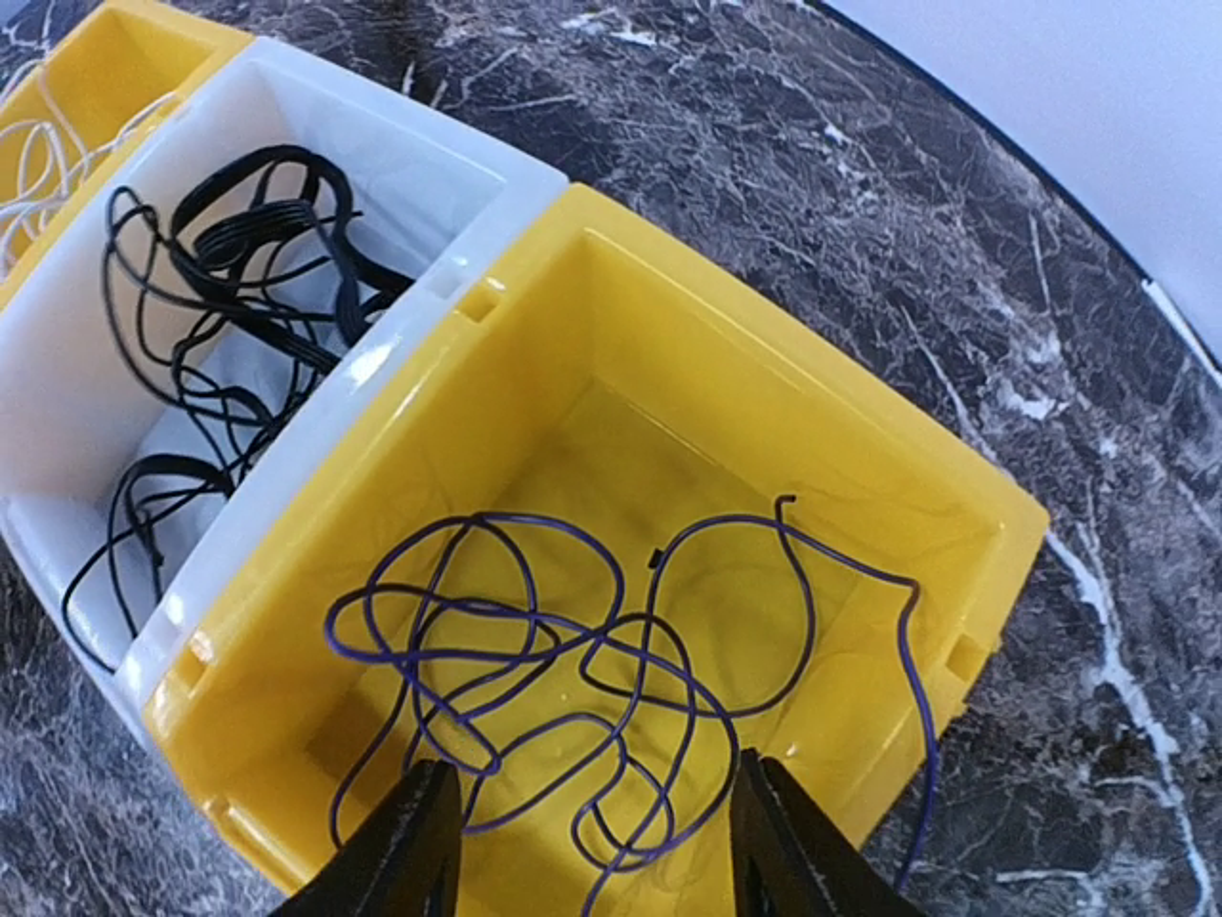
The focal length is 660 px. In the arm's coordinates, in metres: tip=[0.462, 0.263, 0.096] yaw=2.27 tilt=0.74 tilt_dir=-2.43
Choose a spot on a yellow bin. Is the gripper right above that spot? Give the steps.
Yellow bin: at (625, 342)
Where the gripper would land: (598, 732)
Error right in the picture ~ 0.007 m
Error up in the picture ~ 0.095 m
Picture right, in the arm's axes = (cos(yaw), sin(yaw)) = (cos(2.27), sin(2.27)) = (-0.644, 0.765)
Picture up, in the arm's axes = (-sin(yaw), cos(yaw)) = (-0.765, -0.644)
Move = error right * picture right + error up * picture up = 0.007 * (-0.644, 0.765) + 0.095 * (-0.765, -0.644) = (-0.077, -0.056) m
Goal = tip + move = (0.462, 0.263) + (-0.077, -0.056) = (0.385, 0.207) m
Length of the move = sqrt((-0.077)**2 + (-0.056)**2) = 0.095 m
Lined up (within 0.02 m)? 0.095 >= 0.02, so no
